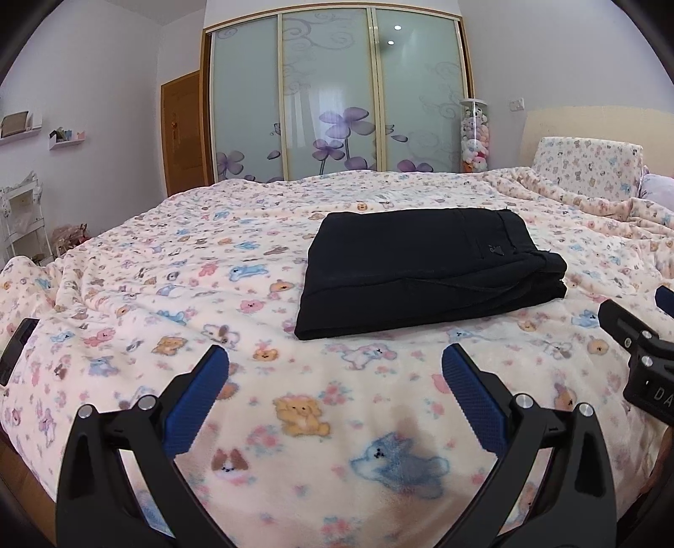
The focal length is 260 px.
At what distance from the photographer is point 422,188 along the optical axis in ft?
3.022

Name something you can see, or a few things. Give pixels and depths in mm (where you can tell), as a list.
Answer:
- sliding wardrobe [332,97]: 1869 mm
- black pants [421,270]: 238 mm
- tall clear cylinder [475,135]
- printed blanket [169,261]: 406 mm

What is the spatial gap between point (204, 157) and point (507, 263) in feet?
8.489

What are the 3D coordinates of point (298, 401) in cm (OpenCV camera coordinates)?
(-2.3, 7.5, 13.9)

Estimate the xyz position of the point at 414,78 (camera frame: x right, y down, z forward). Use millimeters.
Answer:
(696, -1757, 1744)

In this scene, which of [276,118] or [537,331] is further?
[276,118]

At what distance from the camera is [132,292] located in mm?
307

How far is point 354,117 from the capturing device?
194.5 centimetres

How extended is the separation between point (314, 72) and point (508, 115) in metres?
1.649

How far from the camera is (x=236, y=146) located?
2084 mm

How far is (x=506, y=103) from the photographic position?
131.6 cm

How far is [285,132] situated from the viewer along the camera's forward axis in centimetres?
202.0

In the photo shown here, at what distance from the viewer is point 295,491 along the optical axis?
0.088m

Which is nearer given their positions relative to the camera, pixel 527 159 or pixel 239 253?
pixel 239 253

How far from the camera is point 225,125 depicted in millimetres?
1990

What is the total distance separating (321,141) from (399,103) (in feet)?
2.580

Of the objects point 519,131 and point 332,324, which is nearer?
point 332,324

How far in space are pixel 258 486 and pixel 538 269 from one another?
0.295 m
